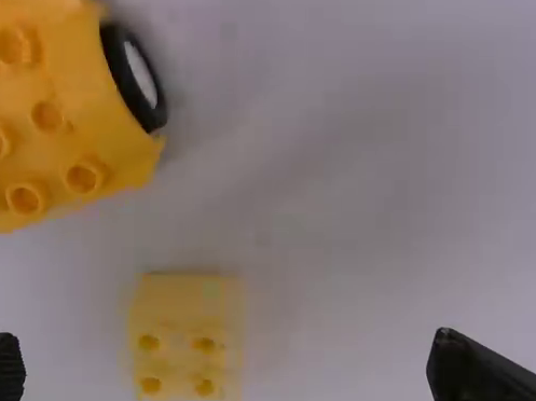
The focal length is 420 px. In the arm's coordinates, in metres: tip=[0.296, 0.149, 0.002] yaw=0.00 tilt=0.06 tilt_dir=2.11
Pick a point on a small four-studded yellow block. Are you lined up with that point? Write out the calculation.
Small four-studded yellow block: pixel (188, 341)
Going straight down, the gripper lands at: (228, 267)
Gap right in the image: about -0.011 m
Gap up in the image: about -0.011 m
Image right, in the arm's axes = (cos(yaw), sin(yaw)) = (cos(0.00), sin(0.00)) = (1.000, 0.000)
Image up, in the arm's axes = (-sin(yaw), cos(yaw)) = (0.000, 1.000)
Move = gap right * image right + gap up * image up = -0.011 * (1.000, 0.000) + (-0.011) * (0.000, 1.000) = (-0.011, -0.011) m
New position = tip + move = (0.296, 0.149) + (-0.011, -0.011) = (0.285, 0.138) m
Length of the move = sqrt((-0.011)^2 + (-0.011)^2) = 0.016 m
Lined up (within 0.02 m)? 0.016 < 0.02, so yes
